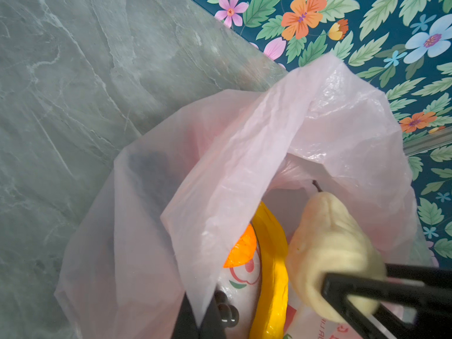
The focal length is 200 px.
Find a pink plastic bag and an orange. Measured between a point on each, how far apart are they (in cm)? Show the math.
Pink plastic bag: pixel (241, 144), depth ≈ 10.9 cm
Orange: pixel (241, 253), depth ≈ 20.5 cm
Offset across the image ≈ 9.3 cm
Depth offset = 20.5 - 10.9 = 9.6 cm
Total distance = √(offset across the image² + depth offset²) = √(9.3² + 9.6²) = 13.4 cm
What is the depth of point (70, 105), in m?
0.193
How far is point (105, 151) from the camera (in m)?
0.196
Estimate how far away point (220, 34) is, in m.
0.354
